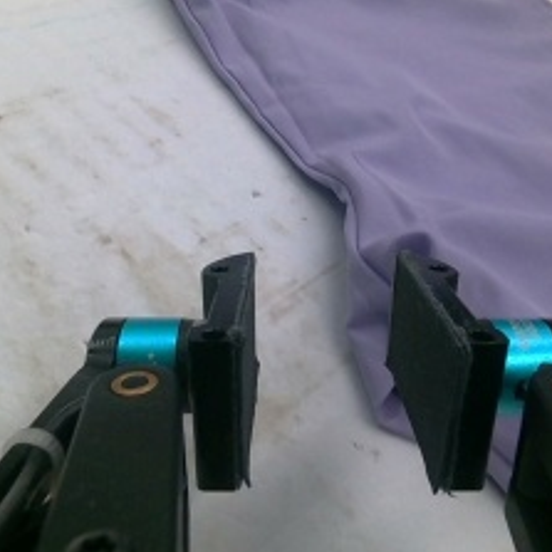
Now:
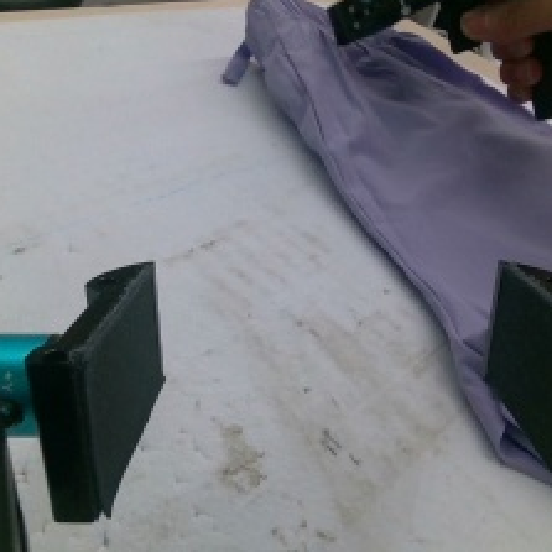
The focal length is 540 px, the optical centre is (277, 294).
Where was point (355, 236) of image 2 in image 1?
[227, 115]
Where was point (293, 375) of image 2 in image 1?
[73, 319]
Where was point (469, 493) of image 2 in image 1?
[315, 505]
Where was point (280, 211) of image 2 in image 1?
[122, 76]
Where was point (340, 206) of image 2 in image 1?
[216, 73]
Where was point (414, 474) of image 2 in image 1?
hidden
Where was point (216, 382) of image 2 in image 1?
out of view
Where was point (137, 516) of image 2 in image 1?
out of view
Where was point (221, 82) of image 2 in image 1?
out of view
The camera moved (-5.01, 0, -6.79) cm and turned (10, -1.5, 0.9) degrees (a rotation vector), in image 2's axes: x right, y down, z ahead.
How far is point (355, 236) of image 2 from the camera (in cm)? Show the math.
In image 1: (227, 115)
Lens distortion: small
Without the rotation = (227, 115) rotated by (-10, 1.5, -0.9) degrees = (241, 216)
Shift in x = 241 - 355 = -114 px
Pixels from centre = 241 - 277 = -36 px
Depth = (focal length × move right - pixels from centre × move ahead) / shift = (540 × (-5.01) - (-36) × (-6.79)) / (-114) = (-2705.4 - 244.44) / (-114) = -2949.84 / (-114) = 25.9 cm
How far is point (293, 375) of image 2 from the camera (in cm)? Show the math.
In image 1: (73, 319)
Lens distortion: small
Without the rotation = (73, 319) rotated by (-10, 1.5, -0.9) degrees = (85, 418)
Shift in x = 85 - 293 = -208 px
Pixels from centre = 85 - 277 = -192 px
Depth = (focal length × move right - pixels from centre × move ahead) / shift = (540 × (-5.01) - (-192) × (-6.79)) / (-208) = (-2705.4 - 1303.68) / (-208) = -4009.08 / (-208) = 19.3 cm
